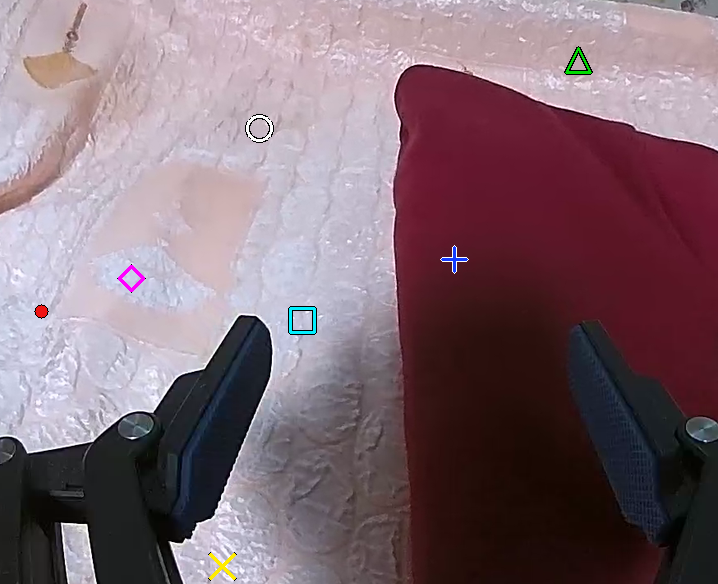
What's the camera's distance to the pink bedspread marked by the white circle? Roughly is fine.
It's 14 inches away.

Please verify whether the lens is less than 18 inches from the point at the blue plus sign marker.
yes

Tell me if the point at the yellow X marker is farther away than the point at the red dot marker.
no

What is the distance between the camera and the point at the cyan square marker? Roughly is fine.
It's 10 inches away.

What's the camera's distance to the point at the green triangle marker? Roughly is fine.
That's 15 inches.

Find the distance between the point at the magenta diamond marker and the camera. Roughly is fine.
10 inches or so.

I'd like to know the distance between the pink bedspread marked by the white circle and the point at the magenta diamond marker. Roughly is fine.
Best guess: 6 inches.

